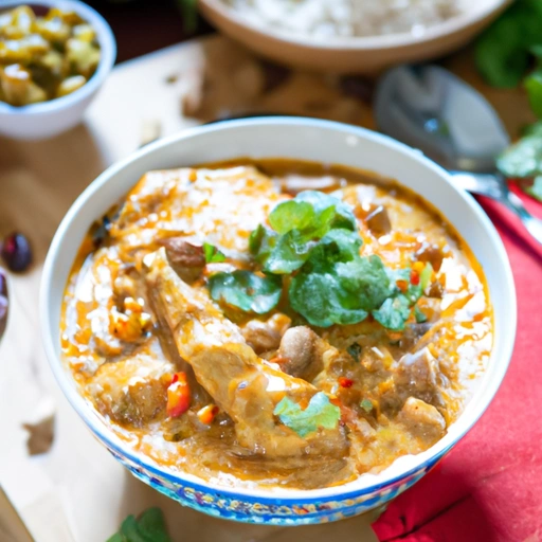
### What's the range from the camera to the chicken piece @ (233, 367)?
12.4 inches.

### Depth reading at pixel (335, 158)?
16.0 inches.

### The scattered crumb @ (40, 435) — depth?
14.5 inches.

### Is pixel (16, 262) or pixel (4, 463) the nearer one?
Pixel (4, 463).

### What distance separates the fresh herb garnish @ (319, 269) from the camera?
13.2 inches.

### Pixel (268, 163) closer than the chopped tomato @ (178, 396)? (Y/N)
N.

